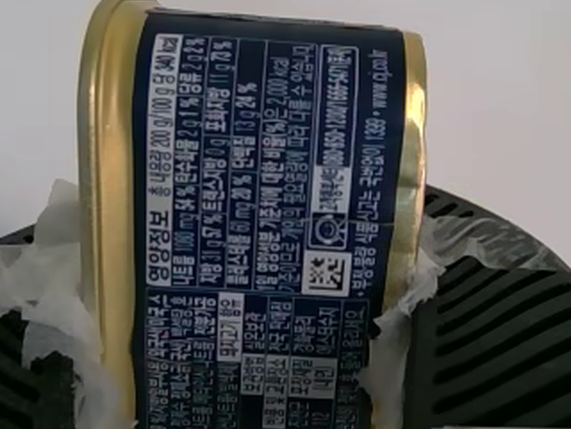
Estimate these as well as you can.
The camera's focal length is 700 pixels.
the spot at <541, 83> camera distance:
69 cm.
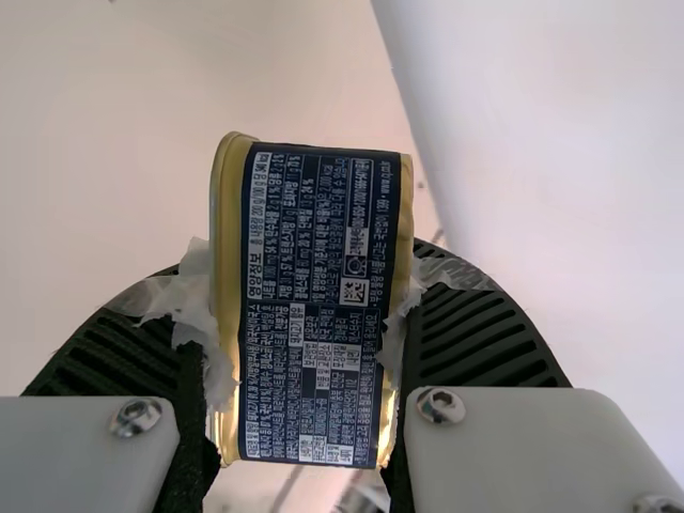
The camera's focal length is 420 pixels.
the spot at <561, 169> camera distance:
56 cm.
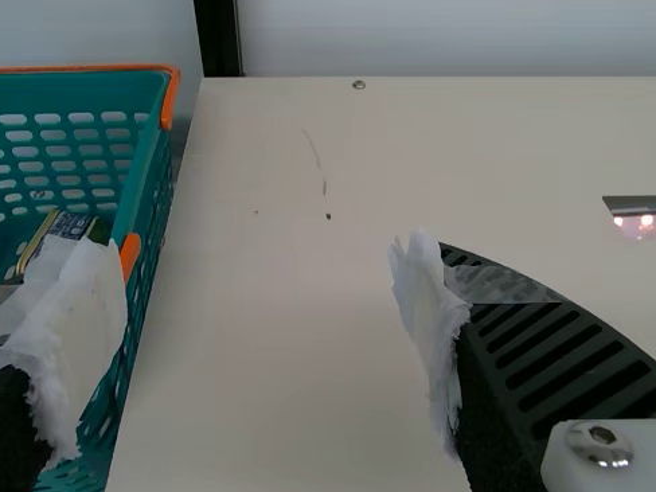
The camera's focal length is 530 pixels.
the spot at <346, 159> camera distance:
48 cm.
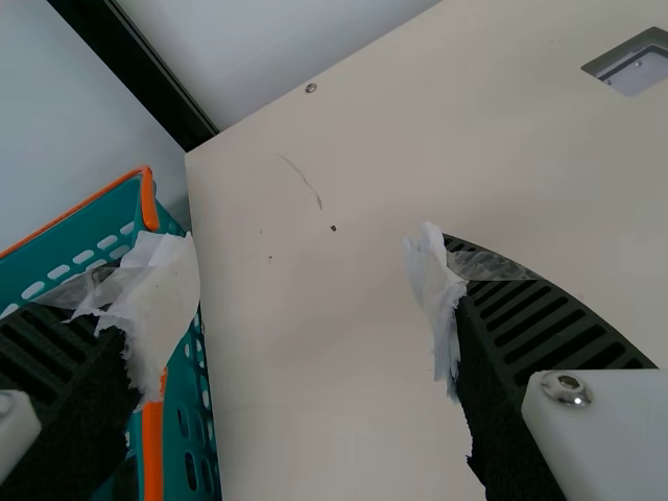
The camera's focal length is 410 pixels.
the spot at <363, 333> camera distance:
27 cm.
